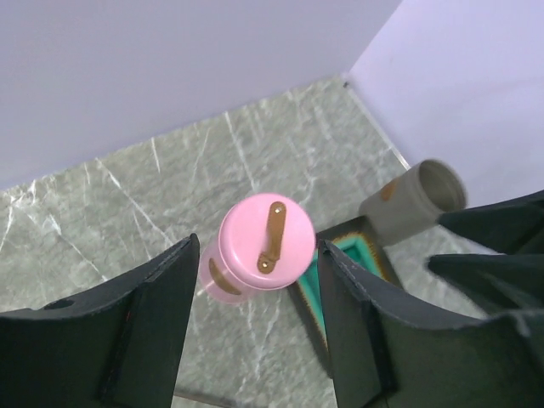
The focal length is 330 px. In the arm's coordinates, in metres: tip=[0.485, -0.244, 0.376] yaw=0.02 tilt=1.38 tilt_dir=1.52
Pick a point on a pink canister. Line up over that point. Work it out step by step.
Pink canister: at (261, 250)
Going straight down, the gripper lands at: (169, 334)
Offset right in the picture ≈ 0.068 m
Offset up in the picture ≈ 0.073 m
Picture right, in the arm's axes = (cos(yaw), sin(yaw)) = (cos(0.02), sin(0.02)) = (1.000, 0.020)
Picture up, in the arm's axes = (-sin(yaw), cos(yaw)) = (-0.020, 1.000)
Move = offset right × picture right + offset up × picture up = 0.068 × (1.000, 0.020) + 0.073 × (-0.020, 1.000) = (0.067, 0.074) m
New position = tip + move = (0.485, -0.244) + (0.067, 0.074) = (0.552, -0.170) m
Distance to move = √(0.067² + 0.074²) = 0.100 m
Already lined up (within 0.02 m)? 0.100 ≥ 0.02, so no
